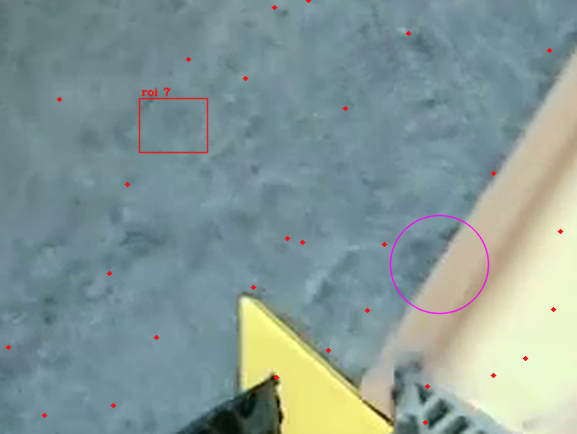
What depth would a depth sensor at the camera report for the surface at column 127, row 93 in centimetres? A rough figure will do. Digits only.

27

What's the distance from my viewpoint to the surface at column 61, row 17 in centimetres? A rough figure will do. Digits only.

29

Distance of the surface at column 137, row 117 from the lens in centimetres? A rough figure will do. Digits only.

26

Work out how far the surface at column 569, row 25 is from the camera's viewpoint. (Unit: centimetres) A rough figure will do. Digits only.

22

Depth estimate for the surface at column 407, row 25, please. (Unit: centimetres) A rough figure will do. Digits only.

24

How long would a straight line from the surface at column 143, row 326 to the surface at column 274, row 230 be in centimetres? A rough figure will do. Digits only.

4

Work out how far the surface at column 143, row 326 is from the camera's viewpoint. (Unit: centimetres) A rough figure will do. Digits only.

24

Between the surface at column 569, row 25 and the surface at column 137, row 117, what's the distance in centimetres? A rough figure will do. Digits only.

12

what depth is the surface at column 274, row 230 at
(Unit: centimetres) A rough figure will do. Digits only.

24

